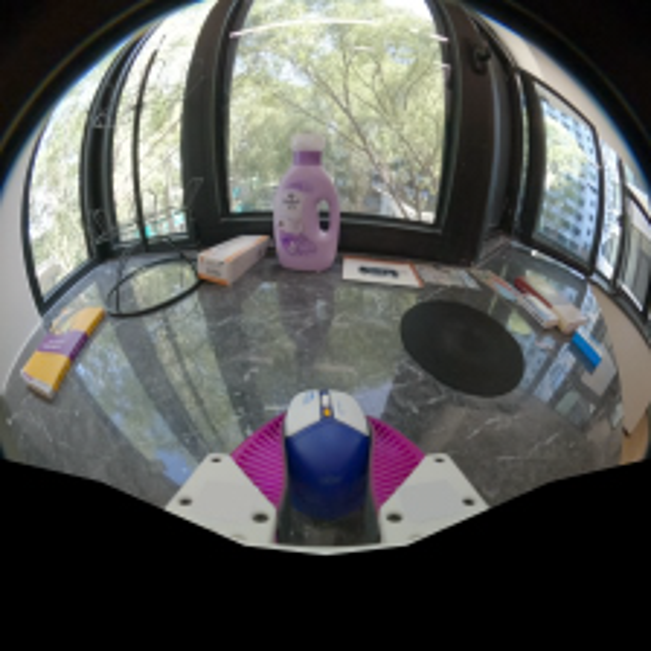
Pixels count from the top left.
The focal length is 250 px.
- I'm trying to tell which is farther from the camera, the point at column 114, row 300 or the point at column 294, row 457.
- the point at column 114, row 300
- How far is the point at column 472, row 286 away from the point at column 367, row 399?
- approximately 16.0 inches
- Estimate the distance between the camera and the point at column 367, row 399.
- approximately 10.2 inches
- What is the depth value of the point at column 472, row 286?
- approximately 19.6 inches
